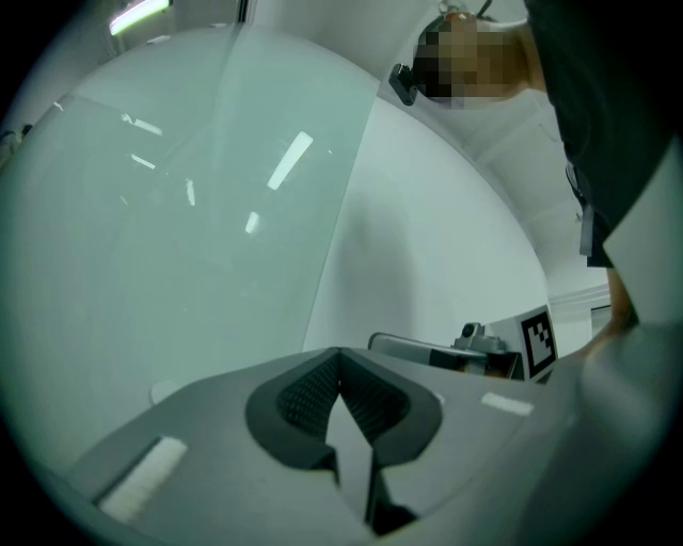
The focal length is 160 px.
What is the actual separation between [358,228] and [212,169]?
369mm

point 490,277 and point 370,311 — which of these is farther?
point 490,277

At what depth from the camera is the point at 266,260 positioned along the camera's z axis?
0.282 m

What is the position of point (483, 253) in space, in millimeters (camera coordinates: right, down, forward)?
(590, -77, 535)

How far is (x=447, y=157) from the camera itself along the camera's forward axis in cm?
67.3

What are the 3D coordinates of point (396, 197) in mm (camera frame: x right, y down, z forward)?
(167, -225, 447)

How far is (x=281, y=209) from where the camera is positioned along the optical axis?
312mm

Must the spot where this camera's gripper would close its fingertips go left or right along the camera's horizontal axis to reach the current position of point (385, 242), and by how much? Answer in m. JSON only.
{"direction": "right", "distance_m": 0.105}

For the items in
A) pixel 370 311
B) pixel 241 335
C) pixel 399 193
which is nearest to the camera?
pixel 241 335

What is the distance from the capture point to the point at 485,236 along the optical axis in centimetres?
57.3

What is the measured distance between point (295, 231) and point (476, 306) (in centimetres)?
60.4

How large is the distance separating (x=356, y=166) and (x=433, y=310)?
463mm

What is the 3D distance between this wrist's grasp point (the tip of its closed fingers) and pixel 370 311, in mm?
238

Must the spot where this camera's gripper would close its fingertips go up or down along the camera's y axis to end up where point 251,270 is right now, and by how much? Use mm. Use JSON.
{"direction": "up", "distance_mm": 56}

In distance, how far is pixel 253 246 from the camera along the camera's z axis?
10.93 inches

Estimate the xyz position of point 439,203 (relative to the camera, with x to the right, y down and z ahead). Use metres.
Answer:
(0.361, -0.254, 0.514)

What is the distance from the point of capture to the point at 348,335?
0.313m

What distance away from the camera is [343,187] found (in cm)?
38.7

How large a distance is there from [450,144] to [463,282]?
3.231 feet

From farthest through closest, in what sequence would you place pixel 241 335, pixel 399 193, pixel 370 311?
pixel 399 193 → pixel 370 311 → pixel 241 335

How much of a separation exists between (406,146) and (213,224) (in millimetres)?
752

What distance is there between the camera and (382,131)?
1.756ft

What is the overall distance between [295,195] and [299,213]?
47 millimetres

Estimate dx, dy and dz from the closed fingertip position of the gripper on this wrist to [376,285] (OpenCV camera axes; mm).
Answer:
(71, -23, 248)

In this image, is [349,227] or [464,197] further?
[464,197]

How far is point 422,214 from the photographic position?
1.520ft

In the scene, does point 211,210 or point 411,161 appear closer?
point 211,210
